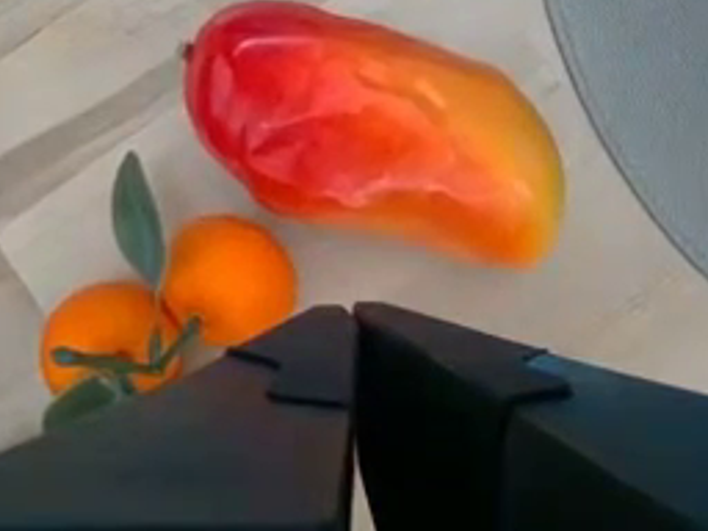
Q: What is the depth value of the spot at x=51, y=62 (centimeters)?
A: 29.3cm
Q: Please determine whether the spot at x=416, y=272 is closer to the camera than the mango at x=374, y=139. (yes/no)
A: No
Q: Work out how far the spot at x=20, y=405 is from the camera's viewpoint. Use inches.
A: 11.8in
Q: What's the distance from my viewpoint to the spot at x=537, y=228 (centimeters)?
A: 26.8cm
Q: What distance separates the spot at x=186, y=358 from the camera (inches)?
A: 10.8in
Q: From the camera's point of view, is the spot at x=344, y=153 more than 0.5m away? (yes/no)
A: No
